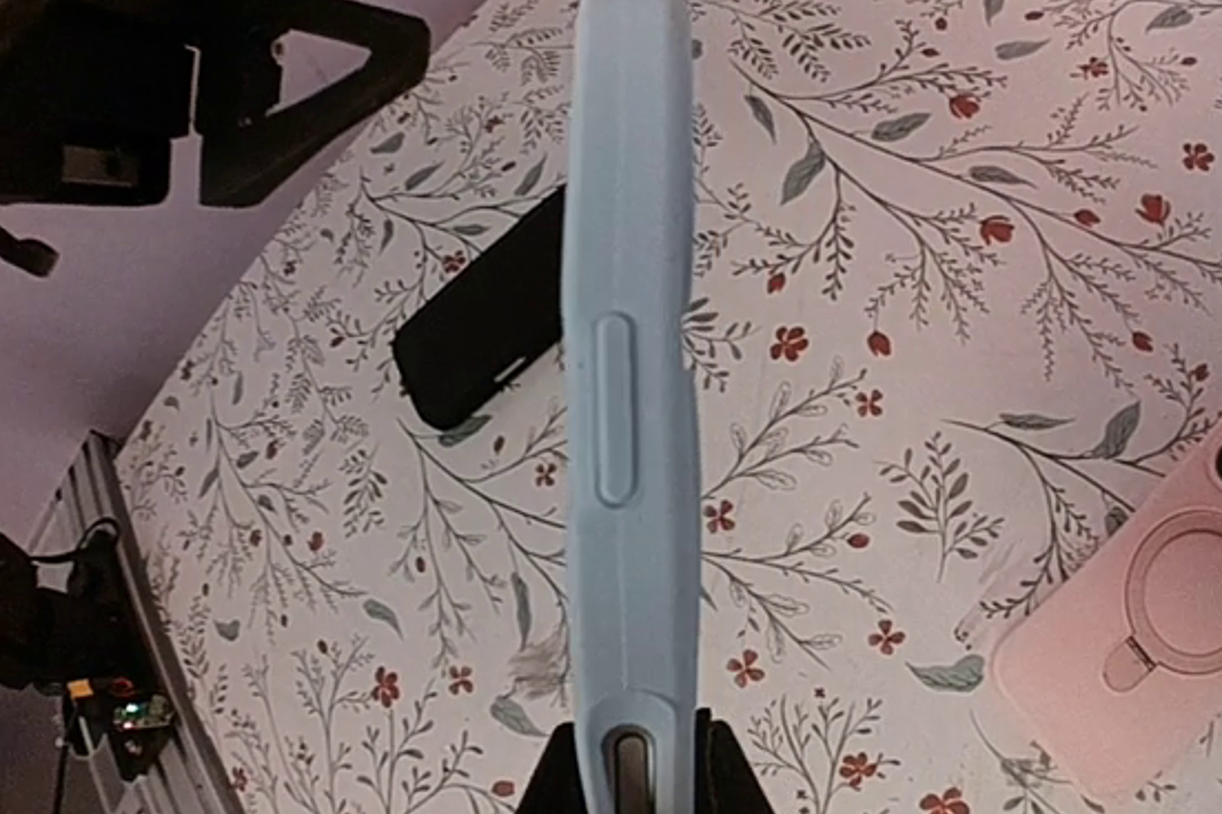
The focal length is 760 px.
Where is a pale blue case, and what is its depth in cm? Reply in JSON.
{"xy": [633, 553], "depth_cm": 6.5}
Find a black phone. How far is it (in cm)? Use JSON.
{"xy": [484, 327], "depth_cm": 38.1}
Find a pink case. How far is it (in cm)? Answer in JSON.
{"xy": [1121, 670], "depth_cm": 20.3}
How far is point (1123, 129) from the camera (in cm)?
28.8
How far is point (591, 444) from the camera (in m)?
0.066
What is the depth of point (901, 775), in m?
0.230
